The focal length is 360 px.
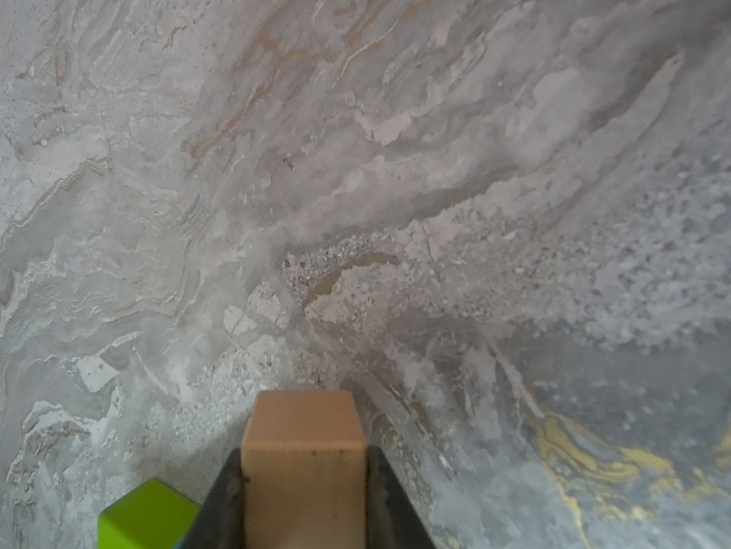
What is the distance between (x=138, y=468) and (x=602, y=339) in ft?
0.685

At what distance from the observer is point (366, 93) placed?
0.120 metres

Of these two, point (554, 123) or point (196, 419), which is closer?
point (554, 123)

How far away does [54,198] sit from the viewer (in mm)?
185

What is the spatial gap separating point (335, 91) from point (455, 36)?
0.039 meters

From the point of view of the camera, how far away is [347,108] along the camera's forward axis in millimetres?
122

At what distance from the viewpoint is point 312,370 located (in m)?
0.135

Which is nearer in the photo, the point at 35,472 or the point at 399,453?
the point at 399,453

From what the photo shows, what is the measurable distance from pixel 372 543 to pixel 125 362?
15.6 centimetres

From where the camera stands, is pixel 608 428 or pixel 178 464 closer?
pixel 608 428

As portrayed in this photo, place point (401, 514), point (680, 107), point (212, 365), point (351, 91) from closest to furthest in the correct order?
point (401, 514) < point (680, 107) < point (351, 91) < point (212, 365)

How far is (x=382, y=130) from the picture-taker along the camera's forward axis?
0.392 ft

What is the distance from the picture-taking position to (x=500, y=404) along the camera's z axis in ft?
0.377

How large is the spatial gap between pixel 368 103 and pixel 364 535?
0.369 feet

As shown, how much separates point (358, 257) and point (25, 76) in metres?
0.237

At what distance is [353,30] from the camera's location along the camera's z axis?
0.119m

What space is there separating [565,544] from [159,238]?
180 mm

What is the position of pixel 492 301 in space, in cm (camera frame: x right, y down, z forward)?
(3.6, 0.7, 11.3)

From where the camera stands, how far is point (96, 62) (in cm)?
16.4

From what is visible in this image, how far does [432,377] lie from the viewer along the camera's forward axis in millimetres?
121

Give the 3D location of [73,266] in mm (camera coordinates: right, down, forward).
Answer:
(-167, -4, 184)

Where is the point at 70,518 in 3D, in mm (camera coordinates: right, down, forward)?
(-185, 143, 205)

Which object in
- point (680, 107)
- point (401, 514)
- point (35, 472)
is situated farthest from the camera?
point (35, 472)
